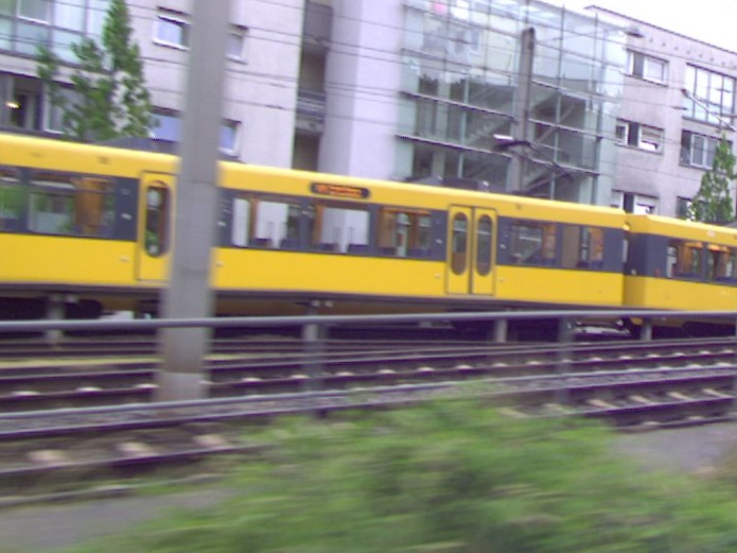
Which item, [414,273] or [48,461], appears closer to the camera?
[48,461]

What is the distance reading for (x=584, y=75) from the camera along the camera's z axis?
39394mm

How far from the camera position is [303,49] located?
35822 mm

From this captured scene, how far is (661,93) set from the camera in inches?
1623

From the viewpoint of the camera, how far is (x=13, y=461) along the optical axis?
8.54 meters

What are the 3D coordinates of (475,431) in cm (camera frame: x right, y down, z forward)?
(95, 130, 916)

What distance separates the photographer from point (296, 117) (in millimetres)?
36194

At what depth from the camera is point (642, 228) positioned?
28481mm

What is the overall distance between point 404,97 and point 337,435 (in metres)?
26.8

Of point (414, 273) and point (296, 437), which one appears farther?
point (414, 273)

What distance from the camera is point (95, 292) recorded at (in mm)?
19656

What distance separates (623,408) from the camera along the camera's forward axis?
10.0 metres

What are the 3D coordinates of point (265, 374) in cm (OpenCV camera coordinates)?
(-124, 118, 1368)

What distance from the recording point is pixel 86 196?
23.0 metres

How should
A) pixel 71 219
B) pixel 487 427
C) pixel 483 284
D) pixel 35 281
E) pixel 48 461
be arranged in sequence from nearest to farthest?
pixel 48 461, pixel 487 427, pixel 35 281, pixel 71 219, pixel 483 284

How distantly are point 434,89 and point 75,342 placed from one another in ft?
68.9

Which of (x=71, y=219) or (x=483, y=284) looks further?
(x=483, y=284)

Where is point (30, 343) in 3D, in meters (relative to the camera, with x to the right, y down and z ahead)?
(-5.38, 1.04, 18.27)

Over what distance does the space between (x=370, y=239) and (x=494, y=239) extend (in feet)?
11.4

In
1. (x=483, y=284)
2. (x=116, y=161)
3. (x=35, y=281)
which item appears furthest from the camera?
(x=483, y=284)

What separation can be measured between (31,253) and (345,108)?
50.6 ft

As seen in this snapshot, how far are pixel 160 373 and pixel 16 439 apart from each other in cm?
193

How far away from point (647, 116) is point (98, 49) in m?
21.2
